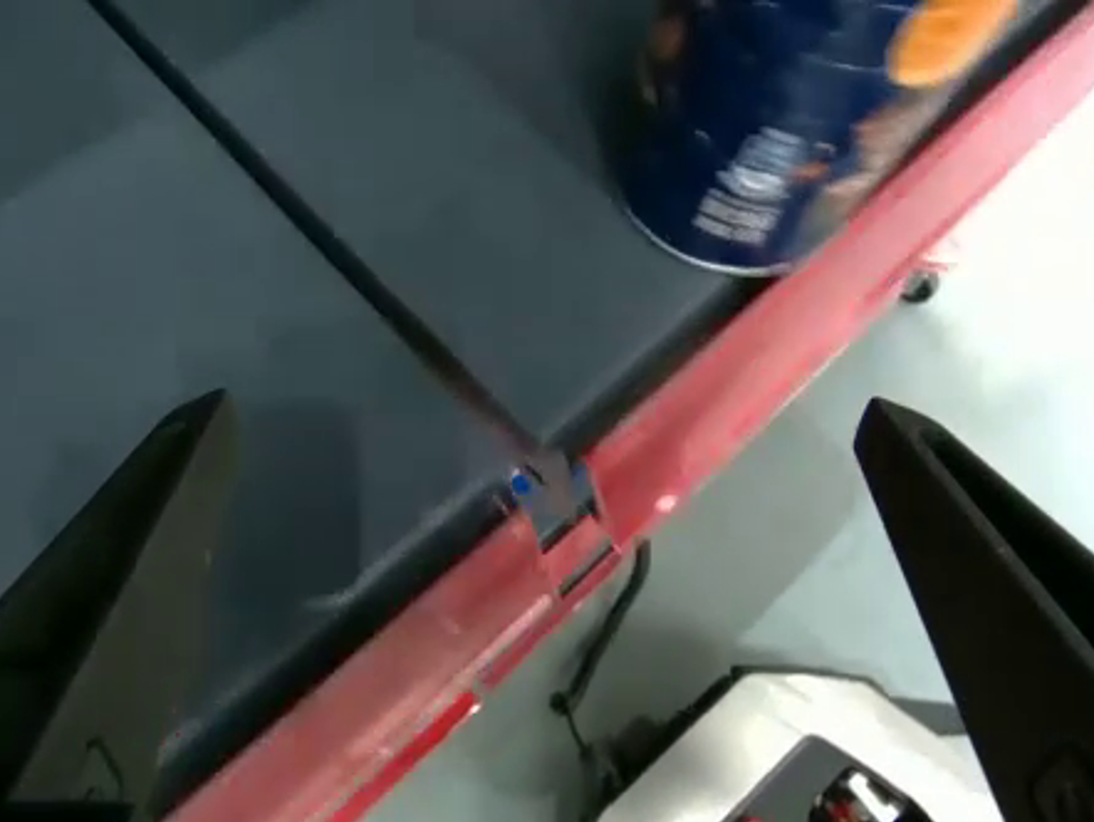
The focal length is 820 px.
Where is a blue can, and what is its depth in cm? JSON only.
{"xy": [780, 125], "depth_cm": 16.3}
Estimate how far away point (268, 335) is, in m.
0.206
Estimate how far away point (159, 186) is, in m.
0.219
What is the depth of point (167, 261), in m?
0.212
